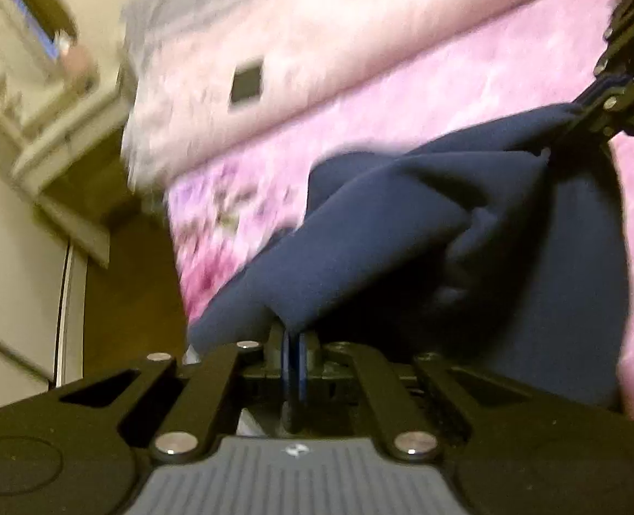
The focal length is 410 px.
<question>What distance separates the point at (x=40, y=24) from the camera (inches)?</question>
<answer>49.3 inches or so.</answer>
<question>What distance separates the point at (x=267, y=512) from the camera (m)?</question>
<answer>Approximately 0.051 metres.</answer>
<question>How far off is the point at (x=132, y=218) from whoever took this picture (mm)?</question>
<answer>About 2000 millimetres.</answer>
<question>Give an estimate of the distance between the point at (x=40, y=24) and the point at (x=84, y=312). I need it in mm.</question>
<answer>I'd say 1327 millimetres.</answer>
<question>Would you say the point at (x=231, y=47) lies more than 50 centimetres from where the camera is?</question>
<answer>yes</answer>
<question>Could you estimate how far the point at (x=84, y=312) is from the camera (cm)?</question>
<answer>Somewhere near 165.4 centimetres.</answer>
